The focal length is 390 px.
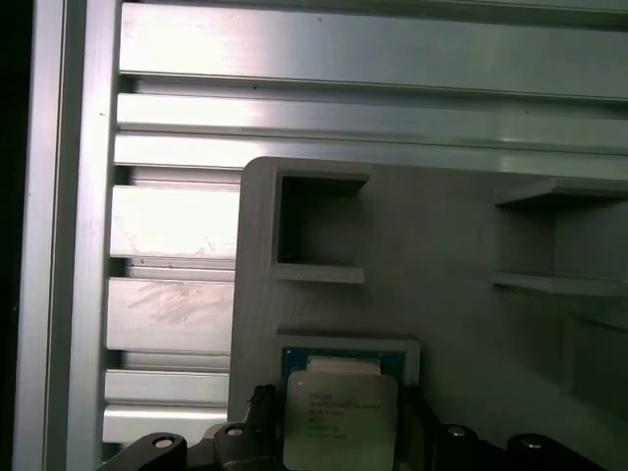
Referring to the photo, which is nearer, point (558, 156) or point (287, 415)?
point (287, 415)

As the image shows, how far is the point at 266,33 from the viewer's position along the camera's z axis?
0.553 ft

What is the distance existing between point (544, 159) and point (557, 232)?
0.034m

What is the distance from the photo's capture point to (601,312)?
0.166 metres

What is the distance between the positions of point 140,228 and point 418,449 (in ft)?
0.452

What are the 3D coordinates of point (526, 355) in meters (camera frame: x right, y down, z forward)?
(0.092, 0.049, 0.165)

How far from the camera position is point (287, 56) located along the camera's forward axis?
169 millimetres

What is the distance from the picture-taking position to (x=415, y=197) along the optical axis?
0.541ft

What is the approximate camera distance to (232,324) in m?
0.165

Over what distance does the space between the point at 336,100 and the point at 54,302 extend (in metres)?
0.150

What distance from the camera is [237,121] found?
0.169m

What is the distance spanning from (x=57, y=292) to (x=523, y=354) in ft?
0.661

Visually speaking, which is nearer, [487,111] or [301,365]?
[301,365]

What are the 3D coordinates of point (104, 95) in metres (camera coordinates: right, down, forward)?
(-0.090, -0.063, 0.167)

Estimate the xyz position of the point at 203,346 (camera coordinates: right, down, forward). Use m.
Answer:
(-0.047, 0.046, 0.168)

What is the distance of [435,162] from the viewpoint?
0.171 meters

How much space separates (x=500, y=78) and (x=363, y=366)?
0.452 feet

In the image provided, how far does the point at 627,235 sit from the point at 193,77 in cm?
17.9

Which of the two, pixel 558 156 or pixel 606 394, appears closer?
pixel 606 394

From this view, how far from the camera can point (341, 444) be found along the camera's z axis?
0.145 metres

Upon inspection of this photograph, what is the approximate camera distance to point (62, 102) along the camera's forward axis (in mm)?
166
